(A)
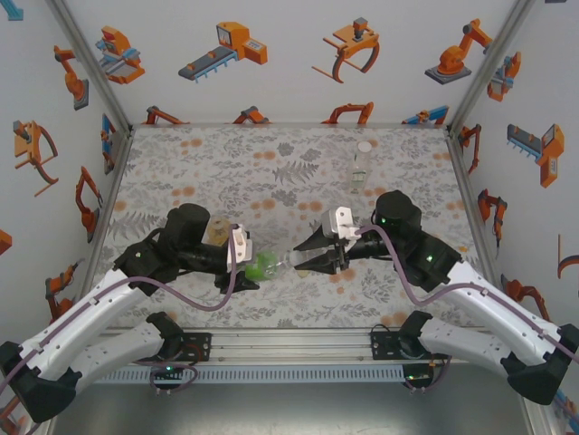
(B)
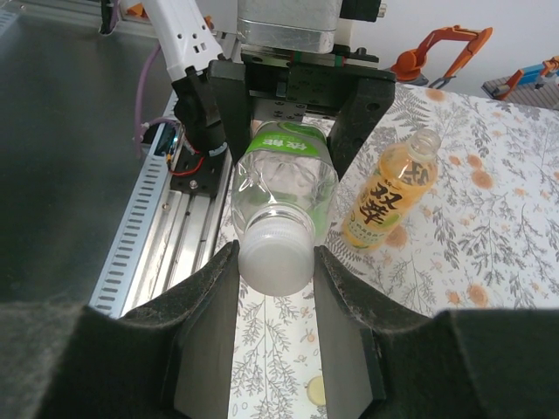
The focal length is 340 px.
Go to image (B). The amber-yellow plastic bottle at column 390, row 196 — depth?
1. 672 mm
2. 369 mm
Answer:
2. 369 mm
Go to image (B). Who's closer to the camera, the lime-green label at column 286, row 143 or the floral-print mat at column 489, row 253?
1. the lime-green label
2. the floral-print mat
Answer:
1. the lime-green label
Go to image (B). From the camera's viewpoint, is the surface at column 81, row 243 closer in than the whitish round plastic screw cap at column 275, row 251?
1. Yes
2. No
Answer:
2. No
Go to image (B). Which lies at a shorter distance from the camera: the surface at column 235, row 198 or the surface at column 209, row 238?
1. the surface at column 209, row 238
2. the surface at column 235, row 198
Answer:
2. the surface at column 235, row 198
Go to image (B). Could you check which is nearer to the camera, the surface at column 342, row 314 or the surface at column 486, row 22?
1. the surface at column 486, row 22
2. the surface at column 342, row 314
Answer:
2. the surface at column 342, row 314
